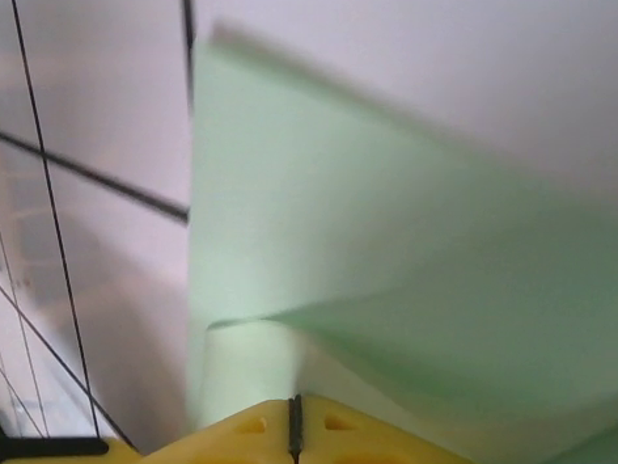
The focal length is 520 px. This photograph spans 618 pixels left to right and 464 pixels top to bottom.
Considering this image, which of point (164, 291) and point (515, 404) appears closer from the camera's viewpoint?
point (515, 404)

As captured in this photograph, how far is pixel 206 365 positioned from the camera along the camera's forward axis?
12.1 cm

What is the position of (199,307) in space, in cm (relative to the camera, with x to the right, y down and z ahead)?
(-2.5, 1.7, 11.7)

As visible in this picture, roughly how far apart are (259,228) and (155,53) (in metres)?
0.043

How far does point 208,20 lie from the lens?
3.46 inches

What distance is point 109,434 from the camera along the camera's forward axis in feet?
0.664

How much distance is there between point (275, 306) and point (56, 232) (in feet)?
0.409

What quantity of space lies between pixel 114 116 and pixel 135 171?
1.5 cm

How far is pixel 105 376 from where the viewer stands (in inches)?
7.35

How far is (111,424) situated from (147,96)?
0.140 meters

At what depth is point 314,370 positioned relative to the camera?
3.58 inches

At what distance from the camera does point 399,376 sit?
77 millimetres

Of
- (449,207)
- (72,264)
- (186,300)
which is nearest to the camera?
(449,207)

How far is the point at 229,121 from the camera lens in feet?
0.298

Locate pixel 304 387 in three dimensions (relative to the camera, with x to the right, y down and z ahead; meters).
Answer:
(-0.001, 0.028, 0.094)

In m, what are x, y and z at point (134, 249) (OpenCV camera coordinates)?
(-0.047, 0.005, 0.136)

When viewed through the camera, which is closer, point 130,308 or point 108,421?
point 130,308

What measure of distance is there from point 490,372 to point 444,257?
0.051 ft

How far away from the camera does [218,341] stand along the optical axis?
11.5 centimetres

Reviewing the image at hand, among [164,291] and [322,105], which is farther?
[164,291]

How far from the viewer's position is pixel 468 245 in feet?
0.206

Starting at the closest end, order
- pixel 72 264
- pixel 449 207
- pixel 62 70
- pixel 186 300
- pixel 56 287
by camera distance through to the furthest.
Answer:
pixel 449 207
pixel 186 300
pixel 62 70
pixel 72 264
pixel 56 287

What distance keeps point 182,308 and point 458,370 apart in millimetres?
75
